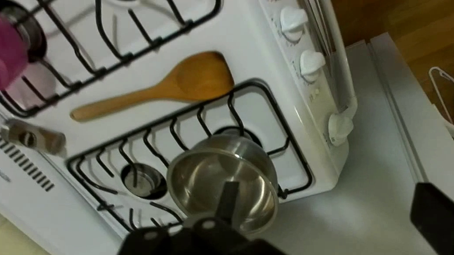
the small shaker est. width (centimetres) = 4.3
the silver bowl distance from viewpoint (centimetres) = 54.2
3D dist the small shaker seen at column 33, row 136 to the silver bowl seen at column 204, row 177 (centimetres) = 32.6
